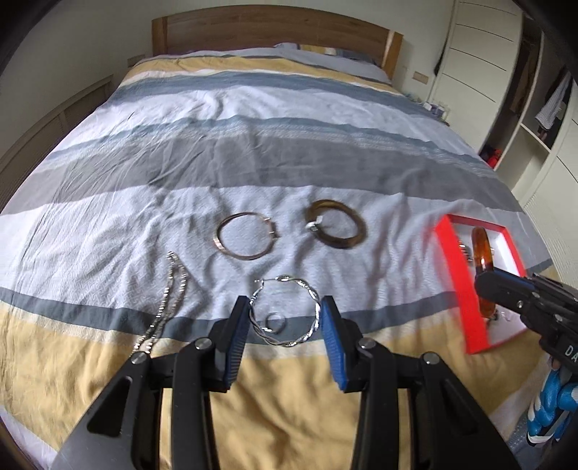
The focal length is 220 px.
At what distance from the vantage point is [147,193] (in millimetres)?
262

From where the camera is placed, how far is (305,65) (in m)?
0.962

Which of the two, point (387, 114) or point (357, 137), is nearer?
point (357, 137)

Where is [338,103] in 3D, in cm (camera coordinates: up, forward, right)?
(45.1, 60.0, 17.0)

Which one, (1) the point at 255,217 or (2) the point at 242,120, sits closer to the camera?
(1) the point at 255,217

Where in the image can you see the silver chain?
(170, 293)

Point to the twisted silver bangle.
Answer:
(313,293)

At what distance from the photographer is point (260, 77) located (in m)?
0.761

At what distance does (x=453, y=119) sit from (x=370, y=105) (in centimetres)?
130.9

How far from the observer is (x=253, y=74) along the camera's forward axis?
2.610ft

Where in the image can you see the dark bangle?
(338,226)

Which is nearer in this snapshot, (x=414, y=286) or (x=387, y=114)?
(x=414, y=286)

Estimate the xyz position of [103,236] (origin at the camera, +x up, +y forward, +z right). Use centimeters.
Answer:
(0.9, 21.3, -23.4)

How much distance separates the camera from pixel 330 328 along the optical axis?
0.311ft

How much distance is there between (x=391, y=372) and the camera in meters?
0.060

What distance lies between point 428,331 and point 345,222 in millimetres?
169

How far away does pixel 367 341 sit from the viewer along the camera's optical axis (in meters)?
0.078

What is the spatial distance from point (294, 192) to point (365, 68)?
1406mm

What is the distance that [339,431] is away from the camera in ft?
0.435

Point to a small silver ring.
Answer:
[275,322]

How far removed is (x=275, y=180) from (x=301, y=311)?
190 millimetres

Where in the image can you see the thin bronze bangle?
[246,235]
